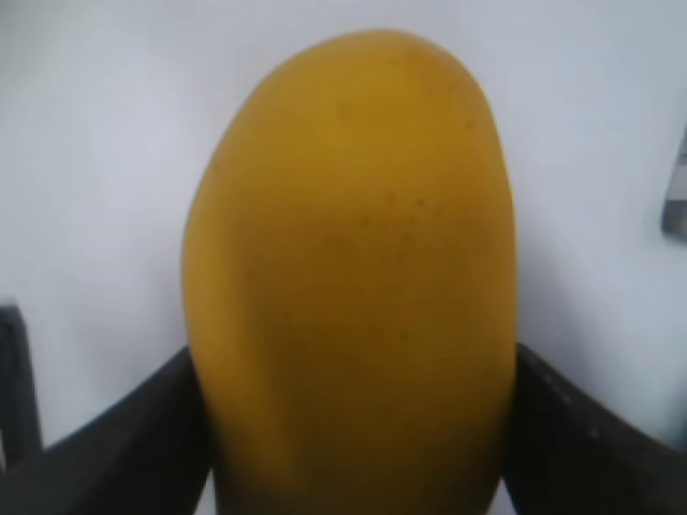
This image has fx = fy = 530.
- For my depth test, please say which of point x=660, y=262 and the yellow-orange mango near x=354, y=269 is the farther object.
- My answer is point x=660, y=262.
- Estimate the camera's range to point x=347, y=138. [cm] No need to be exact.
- 8 cm or so.
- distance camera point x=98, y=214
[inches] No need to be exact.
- I'd estimate 5 in.
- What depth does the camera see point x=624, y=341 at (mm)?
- Roughly 136 mm.
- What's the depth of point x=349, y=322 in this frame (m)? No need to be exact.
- About 0.08 m.
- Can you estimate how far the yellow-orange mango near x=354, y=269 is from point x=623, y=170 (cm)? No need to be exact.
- ~9 cm
